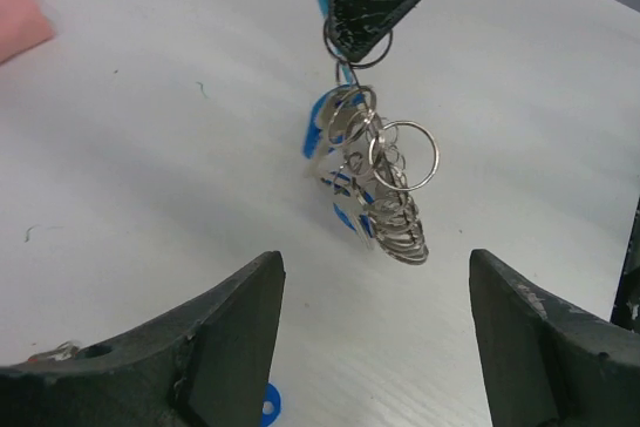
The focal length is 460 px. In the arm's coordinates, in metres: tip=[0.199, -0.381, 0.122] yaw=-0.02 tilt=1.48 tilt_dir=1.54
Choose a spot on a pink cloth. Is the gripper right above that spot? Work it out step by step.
Pink cloth: at (25, 28)
Where the gripper would land: (342, 355)
Error right in the image ≈ -0.217 m
Error up in the image ≈ 0.190 m
Image right, in the arm's axes = (cos(yaw), sin(yaw)) = (cos(-0.02), sin(-0.02)) = (1.000, -0.020)
Image up, in the arm's axes = (-sin(yaw), cos(yaw)) = (0.020, 1.000)
Move = error right × image right + error up × image up = -0.217 × (1.000, -0.020) + 0.190 × (0.020, 1.000) = (-0.213, 0.194) m
Target = tip + move = (0.199, -0.381) + (-0.213, 0.194) = (-0.014, -0.187) m
Distance to move = √((-0.213)² + 0.194²) = 0.288 m
Lined up (within 0.02 m)? 0.288 ≥ 0.02, so no
